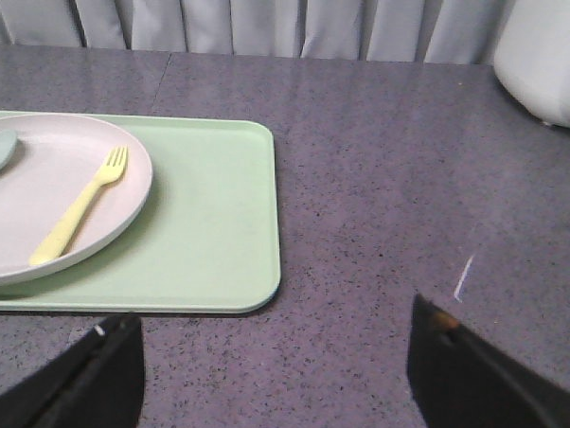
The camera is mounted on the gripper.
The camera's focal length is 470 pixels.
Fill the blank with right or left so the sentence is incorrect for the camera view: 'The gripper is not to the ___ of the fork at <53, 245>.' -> right
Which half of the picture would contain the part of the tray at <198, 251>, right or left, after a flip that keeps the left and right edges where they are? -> left
